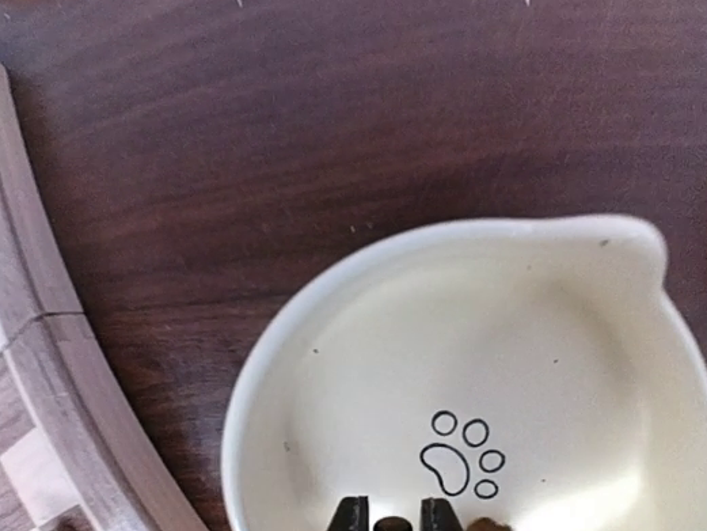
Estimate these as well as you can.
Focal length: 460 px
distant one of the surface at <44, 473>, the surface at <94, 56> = surface at <94, 56>
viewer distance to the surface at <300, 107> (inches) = 6
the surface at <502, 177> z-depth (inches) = 5
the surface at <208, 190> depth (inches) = 6
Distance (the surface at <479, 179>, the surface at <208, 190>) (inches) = 3
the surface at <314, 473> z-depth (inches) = 5
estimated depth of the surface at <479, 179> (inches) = 5
